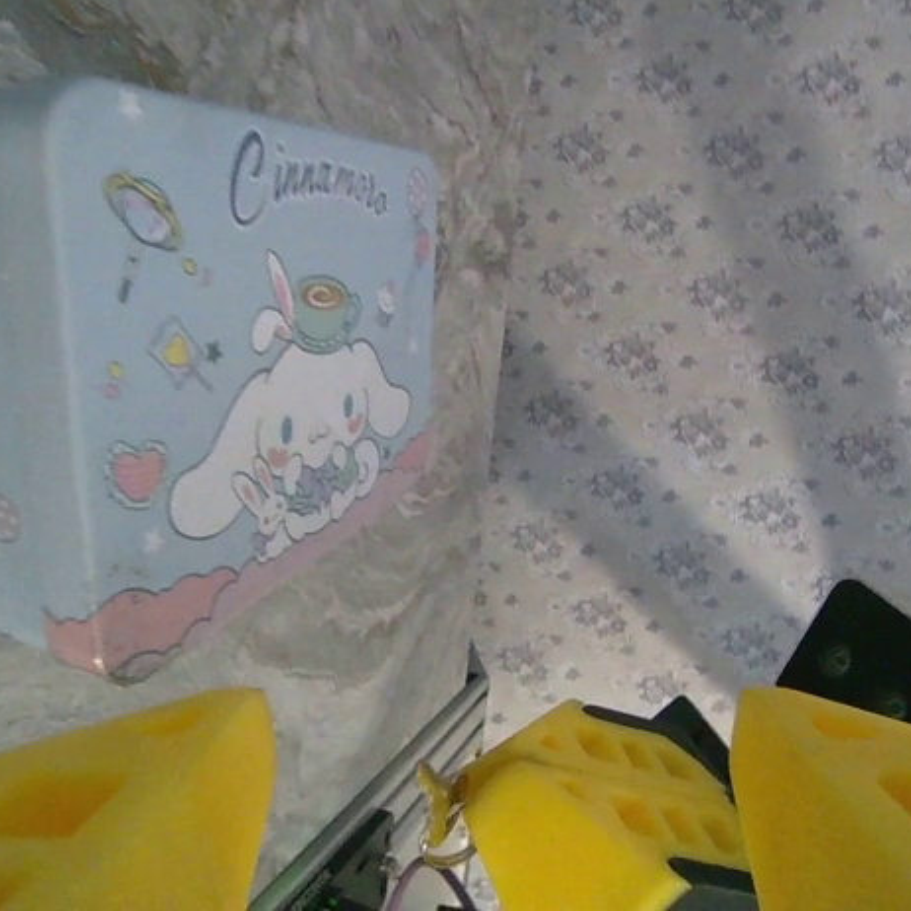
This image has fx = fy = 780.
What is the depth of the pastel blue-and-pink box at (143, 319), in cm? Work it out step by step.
Real span ≈ 12.6 cm
Edge pixels: (143, 91), (143, 675)
Span in pixels = 675 - 91 = 584 px
Distance from the camera = focal length * real span / span in pixels = 780 * 12.6 / 584 = 16.8 cm
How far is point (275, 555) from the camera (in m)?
0.22
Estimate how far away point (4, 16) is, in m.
0.20
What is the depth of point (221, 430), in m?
0.19
